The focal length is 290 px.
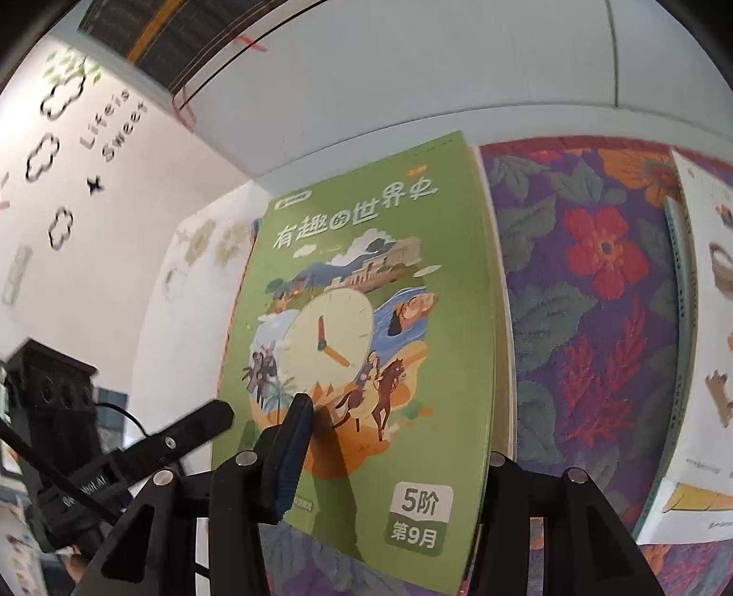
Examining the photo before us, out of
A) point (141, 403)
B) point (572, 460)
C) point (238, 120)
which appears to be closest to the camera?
point (572, 460)

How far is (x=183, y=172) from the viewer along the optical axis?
1.17 m

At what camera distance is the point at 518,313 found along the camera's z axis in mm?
146

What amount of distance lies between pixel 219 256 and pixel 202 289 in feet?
0.17

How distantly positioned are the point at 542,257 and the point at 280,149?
12.47 inches

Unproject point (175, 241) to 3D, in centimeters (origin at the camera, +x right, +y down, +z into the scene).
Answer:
(-39.0, -12.6, 50.0)

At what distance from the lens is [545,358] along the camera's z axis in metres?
0.13

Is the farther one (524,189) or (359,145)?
(359,145)

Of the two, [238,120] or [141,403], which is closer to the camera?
[238,120]

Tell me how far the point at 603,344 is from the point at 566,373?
2.8 centimetres

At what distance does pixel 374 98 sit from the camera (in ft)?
0.80

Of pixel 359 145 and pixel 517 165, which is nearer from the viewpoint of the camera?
pixel 517 165

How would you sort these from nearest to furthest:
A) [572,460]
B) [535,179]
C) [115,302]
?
[572,460], [535,179], [115,302]

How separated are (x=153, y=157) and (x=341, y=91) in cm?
137.4

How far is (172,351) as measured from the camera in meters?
0.34

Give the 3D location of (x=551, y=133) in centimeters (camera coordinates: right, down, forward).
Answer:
(16.4, -15.2, 19.1)

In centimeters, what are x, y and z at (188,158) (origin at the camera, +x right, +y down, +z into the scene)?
(-91.0, -74.9, 118.0)

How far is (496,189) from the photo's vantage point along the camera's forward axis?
0.19 metres

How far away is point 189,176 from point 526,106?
4.980 feet

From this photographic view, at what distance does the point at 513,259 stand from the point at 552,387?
0.08 meters

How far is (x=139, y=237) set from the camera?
40.04 inches

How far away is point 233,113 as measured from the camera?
262mm

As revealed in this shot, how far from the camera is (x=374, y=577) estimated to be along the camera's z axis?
0.11 metres
